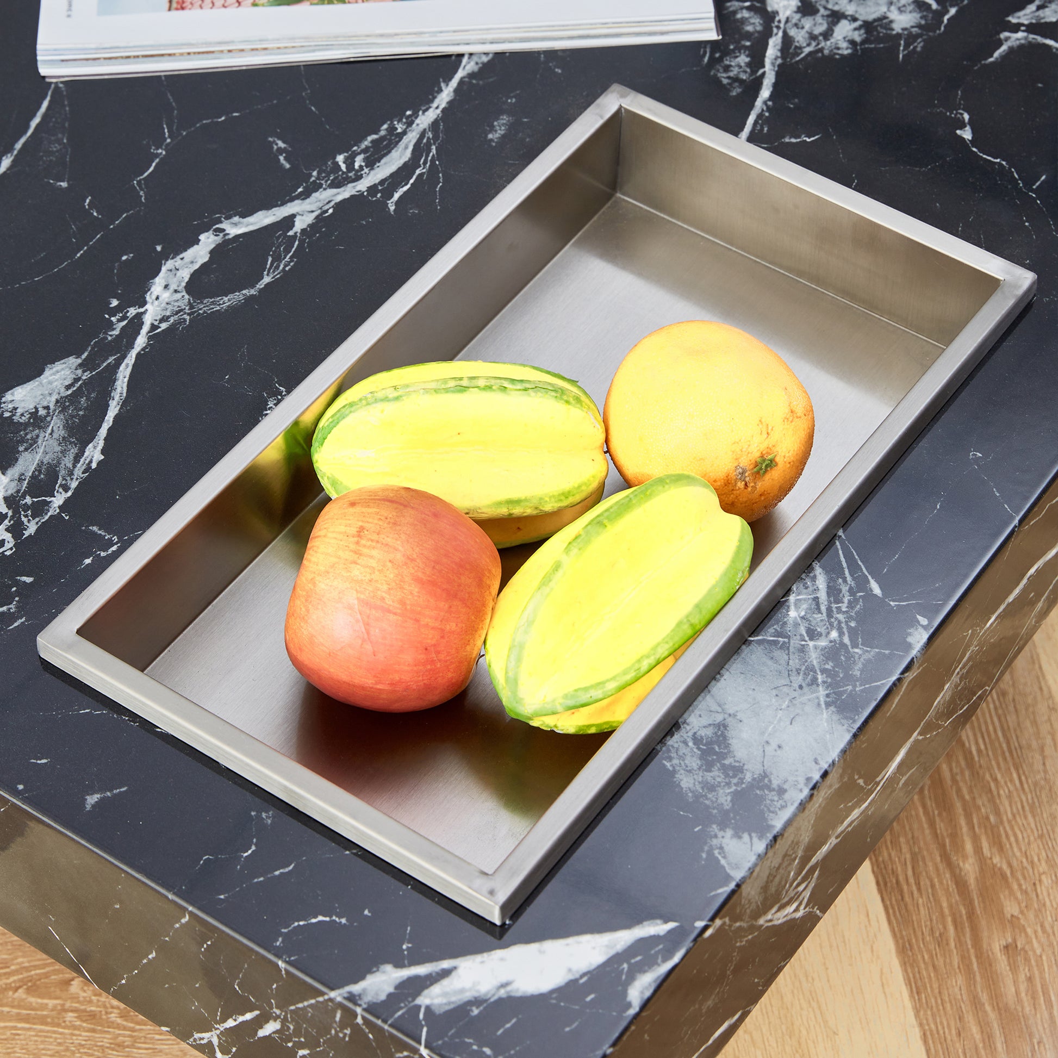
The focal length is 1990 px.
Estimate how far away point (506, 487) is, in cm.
73.6
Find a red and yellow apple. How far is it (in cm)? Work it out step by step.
Position in the image: (391, 600)
Opposite edges: (358, 704), (425, 492)
Size in pixels = sqrt((425 - 358)^2 + (704 - 492)^2) = 222 px
True size ≈ 7.8 cm
Depth = focal length * true size / size in pixels = 1990 * 7.8 / 222 = 69.9 cm
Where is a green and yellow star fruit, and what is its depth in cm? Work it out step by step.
Position in the image: (471, 443)
Opposite edges: (321, 422), (607, 462)
Size in pixels = sqrt((607 - 321)^2 + (462 - 422)^2) = 289 px
True size ≈ 10.7 cm
Depth = focal length * true size / size in pixels = 1990 * 10.7 / 289 = 73.7 cm
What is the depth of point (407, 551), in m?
0.693
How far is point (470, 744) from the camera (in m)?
0.729
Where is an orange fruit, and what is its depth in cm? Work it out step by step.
Position in the image: (711, 415)
Opposite edges: (616, 374), (806, 457)
Size in pixels = sqrt((806 - 616)^2 + (457 - 374)^2) = 207 px
True size ≈ 7.8 cm
Depth = focal length * true size / size in pixels = 1990 * 7.8 / 207 = 75.0 cm
